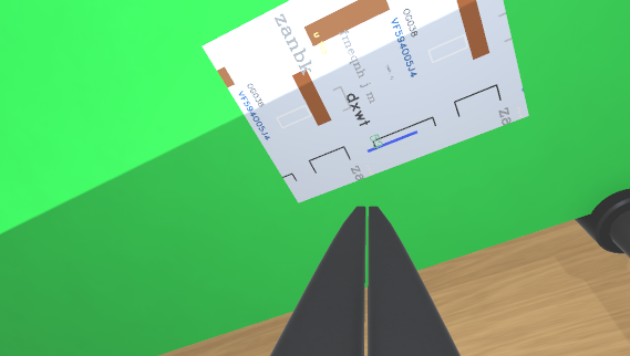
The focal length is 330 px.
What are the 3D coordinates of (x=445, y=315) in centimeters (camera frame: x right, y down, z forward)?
(27.1, 28.1, 64.0)

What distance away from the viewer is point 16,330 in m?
0.648

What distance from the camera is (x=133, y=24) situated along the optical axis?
0.368 m

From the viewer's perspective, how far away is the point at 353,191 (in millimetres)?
417

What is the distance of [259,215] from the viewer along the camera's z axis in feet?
1.500

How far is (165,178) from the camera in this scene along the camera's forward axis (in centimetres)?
45.3

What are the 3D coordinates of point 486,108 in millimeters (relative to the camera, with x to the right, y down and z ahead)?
(194, -78, 340)

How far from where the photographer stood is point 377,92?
354 millimetres

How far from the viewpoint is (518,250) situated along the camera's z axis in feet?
2.188

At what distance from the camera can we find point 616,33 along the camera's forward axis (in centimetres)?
28.4

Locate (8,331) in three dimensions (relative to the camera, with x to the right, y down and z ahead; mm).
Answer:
(-509, 260, 652)

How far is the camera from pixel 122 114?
419mm

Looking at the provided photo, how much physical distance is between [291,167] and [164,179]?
166 mm
